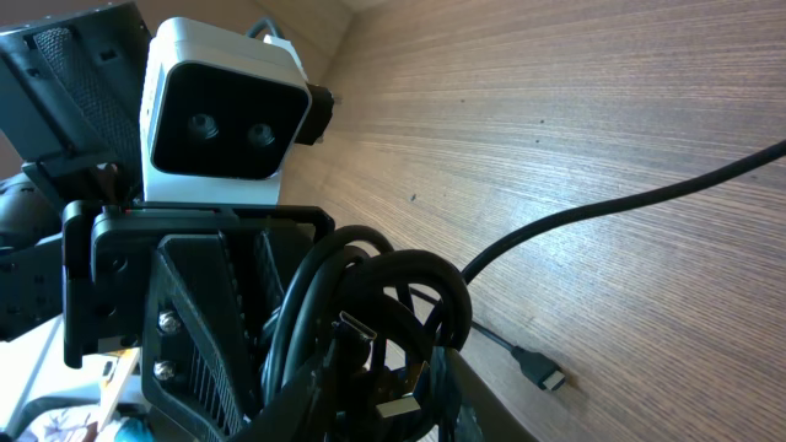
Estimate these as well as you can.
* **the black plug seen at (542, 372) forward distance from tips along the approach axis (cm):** 15.0
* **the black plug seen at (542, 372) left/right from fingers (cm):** 11.3 to the right
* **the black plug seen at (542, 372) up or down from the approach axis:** down
